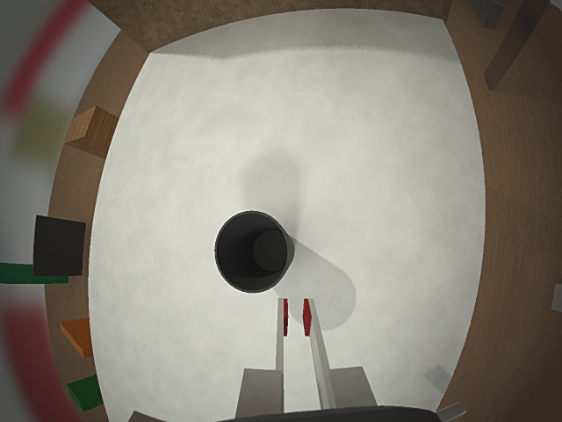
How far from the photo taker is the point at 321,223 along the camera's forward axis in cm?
30.2

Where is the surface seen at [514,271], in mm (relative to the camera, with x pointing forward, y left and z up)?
(809, -1402, -362)

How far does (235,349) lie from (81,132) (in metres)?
1.647

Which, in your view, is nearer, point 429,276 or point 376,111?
point 429,276

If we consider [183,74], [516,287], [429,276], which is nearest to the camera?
[429,276]

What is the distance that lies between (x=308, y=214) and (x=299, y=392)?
277 millimetres

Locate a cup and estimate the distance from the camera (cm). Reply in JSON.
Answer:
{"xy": [253, 251], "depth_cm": 31.9}

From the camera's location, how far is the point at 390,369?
0.788 feet

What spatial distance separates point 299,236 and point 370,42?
1.244ft

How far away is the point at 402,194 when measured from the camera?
276 mm

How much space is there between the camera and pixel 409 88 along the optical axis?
0.290 meters

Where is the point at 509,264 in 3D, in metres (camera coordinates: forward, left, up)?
(0.828, -1.360, -0.316)

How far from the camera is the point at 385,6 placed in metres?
0.311

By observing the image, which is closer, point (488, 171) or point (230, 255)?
point (230, 255)

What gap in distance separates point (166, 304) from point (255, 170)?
0.290m

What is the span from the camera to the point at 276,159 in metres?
0.335

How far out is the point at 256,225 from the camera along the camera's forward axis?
289 millimetres

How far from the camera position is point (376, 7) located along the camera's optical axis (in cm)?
32.2
